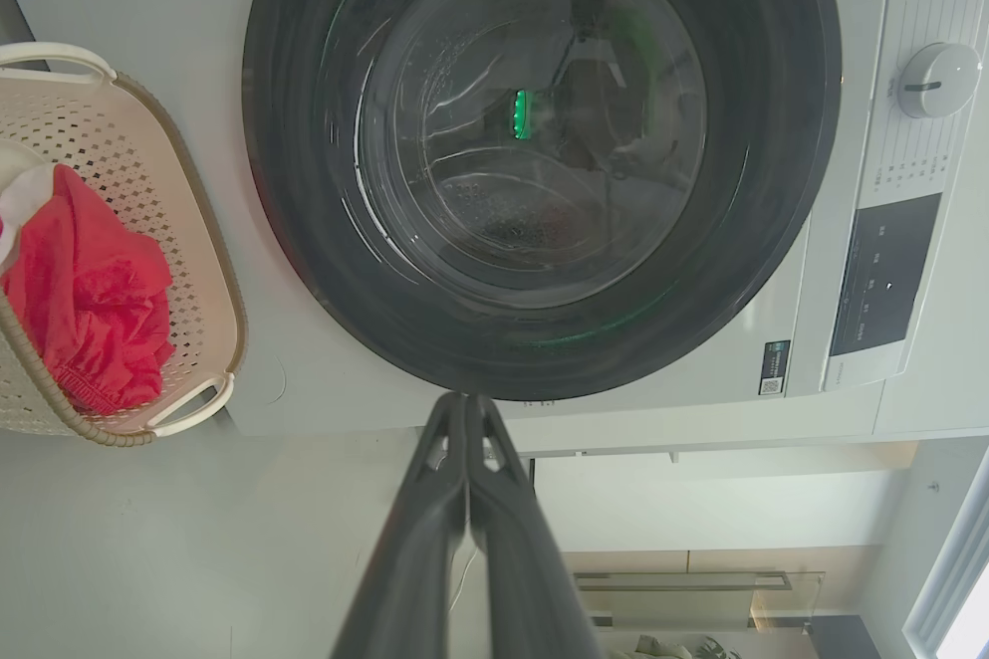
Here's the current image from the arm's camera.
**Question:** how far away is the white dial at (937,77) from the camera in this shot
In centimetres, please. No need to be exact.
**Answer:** Approx. 32 cm.

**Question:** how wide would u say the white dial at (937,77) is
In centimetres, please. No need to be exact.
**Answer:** Approx. 5 cm.

